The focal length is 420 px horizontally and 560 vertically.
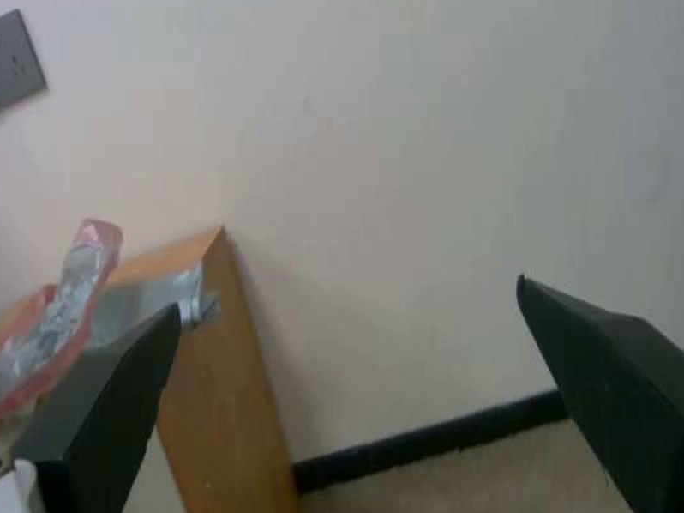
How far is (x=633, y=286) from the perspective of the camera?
0.735m

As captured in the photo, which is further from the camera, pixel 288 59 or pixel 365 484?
pixel 365 484

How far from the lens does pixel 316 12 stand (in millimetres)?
613

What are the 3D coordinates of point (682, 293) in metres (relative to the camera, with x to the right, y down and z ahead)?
(0.582, 0.048, 0.743)

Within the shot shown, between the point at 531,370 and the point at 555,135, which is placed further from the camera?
the point at 531,370

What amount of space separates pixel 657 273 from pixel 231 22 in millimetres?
761

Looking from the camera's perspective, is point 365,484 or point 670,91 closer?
point 670,91

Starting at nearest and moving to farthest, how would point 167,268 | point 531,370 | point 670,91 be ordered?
1. point 167,268
2. point 670,91
3. point 531,370

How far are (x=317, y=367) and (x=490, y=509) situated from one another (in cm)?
33.6

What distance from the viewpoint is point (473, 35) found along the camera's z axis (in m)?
0.628

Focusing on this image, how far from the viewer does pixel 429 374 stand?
765mm

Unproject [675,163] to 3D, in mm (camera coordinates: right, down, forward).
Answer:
(524, -110, 685)

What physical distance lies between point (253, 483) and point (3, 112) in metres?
0.588

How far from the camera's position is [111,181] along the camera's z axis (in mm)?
662

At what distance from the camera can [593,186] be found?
689mm

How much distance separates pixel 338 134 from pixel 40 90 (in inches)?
18.50

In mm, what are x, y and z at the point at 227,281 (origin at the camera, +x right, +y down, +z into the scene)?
(-179, 29, 639)

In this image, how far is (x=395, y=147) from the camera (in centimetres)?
66.4

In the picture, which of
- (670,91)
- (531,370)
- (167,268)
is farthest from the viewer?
(531,370)

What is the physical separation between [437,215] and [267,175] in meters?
0.281

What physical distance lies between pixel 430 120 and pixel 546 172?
0.651 ft

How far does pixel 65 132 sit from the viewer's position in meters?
0.641

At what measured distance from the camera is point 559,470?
71.7 cm
